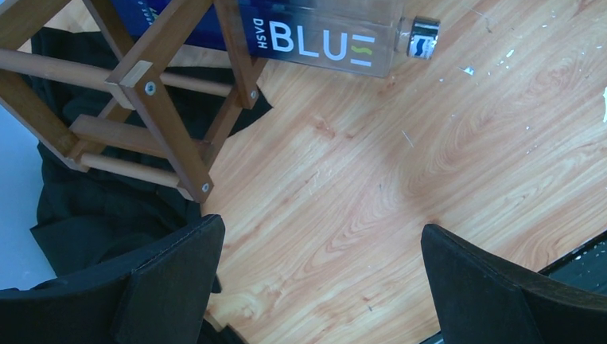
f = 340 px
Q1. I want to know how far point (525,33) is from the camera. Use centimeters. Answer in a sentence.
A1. I'd estimate 33.3 cm.

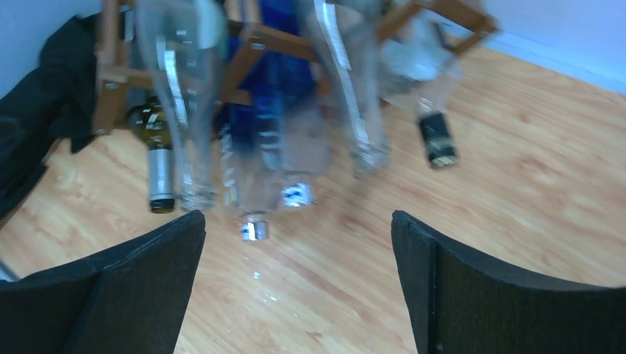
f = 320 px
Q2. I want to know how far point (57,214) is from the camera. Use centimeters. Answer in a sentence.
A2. I'd estimate 55.4 cm.

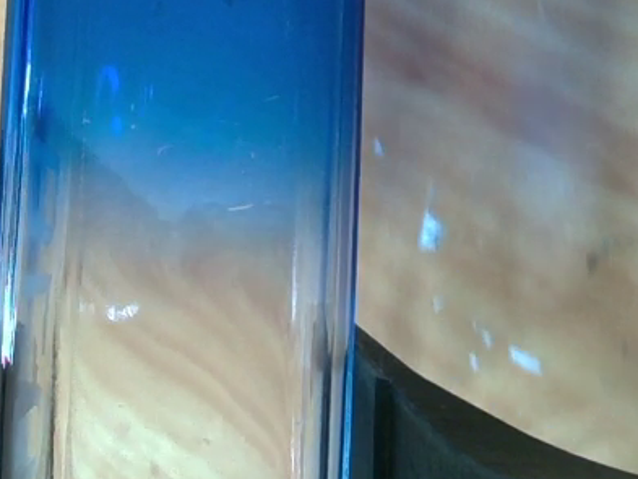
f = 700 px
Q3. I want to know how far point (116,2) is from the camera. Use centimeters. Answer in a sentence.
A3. I'd estimate 10.8 cm.

